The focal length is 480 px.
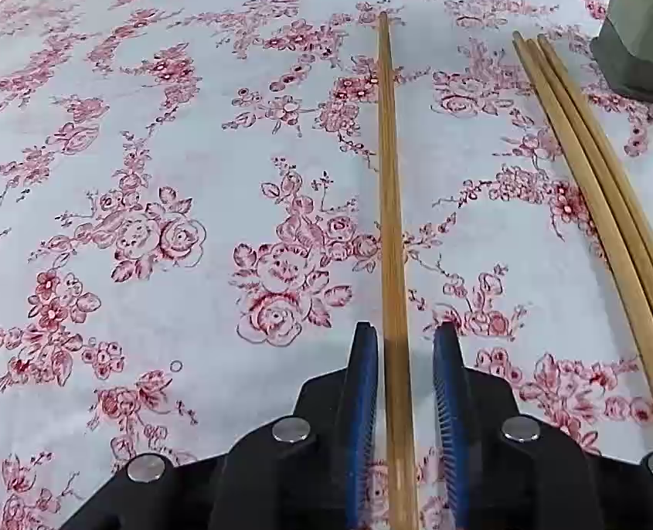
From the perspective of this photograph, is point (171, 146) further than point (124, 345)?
Yes

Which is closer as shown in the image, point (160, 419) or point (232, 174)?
point (160, 419)

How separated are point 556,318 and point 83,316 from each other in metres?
0.149

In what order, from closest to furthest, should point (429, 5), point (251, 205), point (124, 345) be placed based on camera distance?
point (124, 345) → point (251, 205) → point (429, 5)

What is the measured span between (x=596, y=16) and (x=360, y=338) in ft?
0.911

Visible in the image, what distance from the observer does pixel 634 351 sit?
0.124m

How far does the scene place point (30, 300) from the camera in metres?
0.143

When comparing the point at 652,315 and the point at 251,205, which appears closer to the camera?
the point at 652,315

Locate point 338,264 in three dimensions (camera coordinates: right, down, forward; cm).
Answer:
(0.4, 0.0, 14.8)

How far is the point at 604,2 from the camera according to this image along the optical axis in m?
0.250

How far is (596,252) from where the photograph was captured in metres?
0.145

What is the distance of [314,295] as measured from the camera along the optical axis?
142mm

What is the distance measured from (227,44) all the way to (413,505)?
8.62 inches

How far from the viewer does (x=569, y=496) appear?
0.197 ft

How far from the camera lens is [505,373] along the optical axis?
125 millimetres

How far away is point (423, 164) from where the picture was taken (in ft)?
0.561

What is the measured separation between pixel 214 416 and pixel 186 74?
0.531ft

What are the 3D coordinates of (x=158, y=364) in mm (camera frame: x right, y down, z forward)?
(-50, 29, 132)

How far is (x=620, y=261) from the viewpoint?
0.455ft

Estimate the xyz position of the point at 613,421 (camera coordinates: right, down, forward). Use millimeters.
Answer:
(79, 47, 113)

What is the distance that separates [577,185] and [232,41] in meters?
0.179

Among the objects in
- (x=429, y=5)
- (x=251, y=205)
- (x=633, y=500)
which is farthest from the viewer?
(x=429, y=5)

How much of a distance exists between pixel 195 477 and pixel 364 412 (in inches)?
1.41
